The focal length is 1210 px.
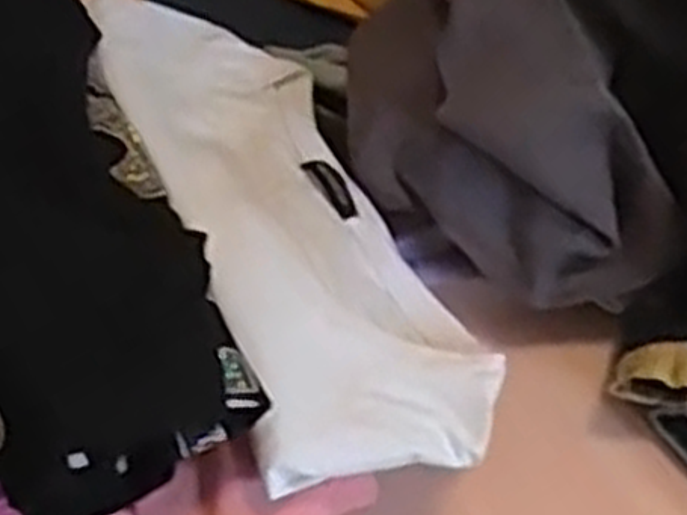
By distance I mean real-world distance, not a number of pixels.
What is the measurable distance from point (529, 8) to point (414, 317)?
18.8 centimetres

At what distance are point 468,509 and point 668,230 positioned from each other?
0.20 metres

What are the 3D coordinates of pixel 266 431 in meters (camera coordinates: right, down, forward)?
(-0.038, 0.084, 0.590)

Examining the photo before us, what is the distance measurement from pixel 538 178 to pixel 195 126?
0.21 m

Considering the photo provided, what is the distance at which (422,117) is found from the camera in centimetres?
73.0

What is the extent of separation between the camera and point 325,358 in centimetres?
62.1

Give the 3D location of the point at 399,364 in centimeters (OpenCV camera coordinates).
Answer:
(2.9, 5.6, 63.8)

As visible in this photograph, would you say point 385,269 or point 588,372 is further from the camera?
point 588,372

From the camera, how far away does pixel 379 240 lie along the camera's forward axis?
0.70 meters

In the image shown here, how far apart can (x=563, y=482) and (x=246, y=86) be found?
0.32m

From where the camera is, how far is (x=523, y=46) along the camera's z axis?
690mm

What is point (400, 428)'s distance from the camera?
0.62 m

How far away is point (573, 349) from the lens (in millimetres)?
772

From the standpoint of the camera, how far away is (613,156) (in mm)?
717

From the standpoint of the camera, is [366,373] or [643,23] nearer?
[366,373]

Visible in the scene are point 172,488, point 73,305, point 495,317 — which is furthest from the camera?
point 495,317

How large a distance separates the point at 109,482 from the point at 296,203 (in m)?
0.22

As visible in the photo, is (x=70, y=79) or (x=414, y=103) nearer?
(x=70, y=79)

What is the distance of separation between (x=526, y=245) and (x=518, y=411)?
0.10m

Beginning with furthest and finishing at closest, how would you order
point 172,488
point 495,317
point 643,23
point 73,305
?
point 495,317
point 643,23
point 172,488
point 73,305

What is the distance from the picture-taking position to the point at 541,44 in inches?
27.19

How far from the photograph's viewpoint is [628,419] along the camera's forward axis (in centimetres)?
73.7

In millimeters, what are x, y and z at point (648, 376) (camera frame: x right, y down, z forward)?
(169, 66, 699)
